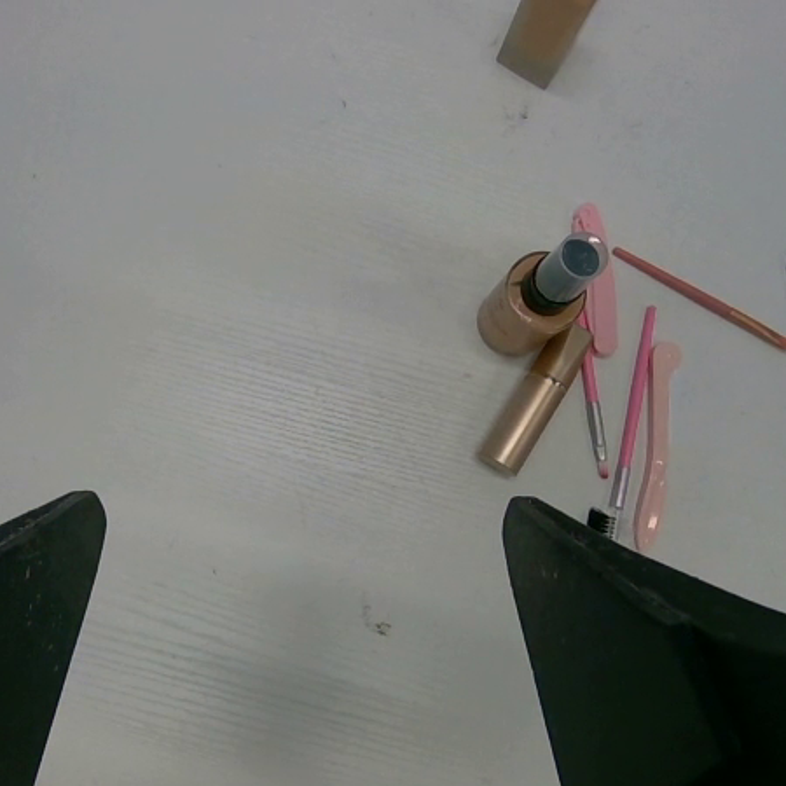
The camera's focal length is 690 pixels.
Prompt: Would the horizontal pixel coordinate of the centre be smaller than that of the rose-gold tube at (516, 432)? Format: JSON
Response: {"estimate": "yes"}

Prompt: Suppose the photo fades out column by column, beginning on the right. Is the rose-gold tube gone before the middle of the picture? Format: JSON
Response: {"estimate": "yes"}

